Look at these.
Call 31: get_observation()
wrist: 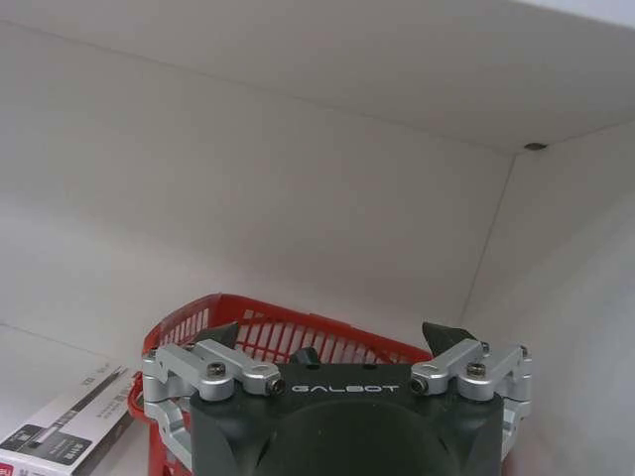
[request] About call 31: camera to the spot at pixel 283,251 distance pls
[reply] approx. 405 millimeters
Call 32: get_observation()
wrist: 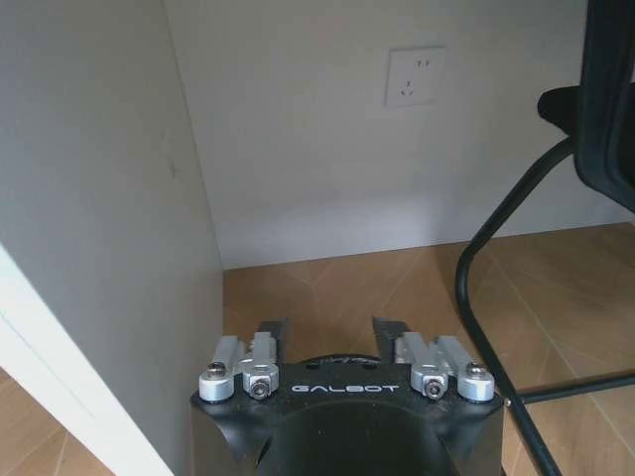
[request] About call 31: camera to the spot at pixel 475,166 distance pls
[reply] approx. 381 millimeters
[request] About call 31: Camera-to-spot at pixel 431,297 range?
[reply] approx. 398 millimeters
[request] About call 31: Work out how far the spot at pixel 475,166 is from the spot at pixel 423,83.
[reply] approx. 155 millimeters
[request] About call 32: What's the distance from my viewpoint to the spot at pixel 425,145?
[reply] approx. 693 millimeters
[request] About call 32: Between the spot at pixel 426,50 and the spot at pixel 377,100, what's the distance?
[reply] approx. 100 millimeters
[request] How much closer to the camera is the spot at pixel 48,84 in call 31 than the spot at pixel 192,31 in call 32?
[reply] 104 millimeters
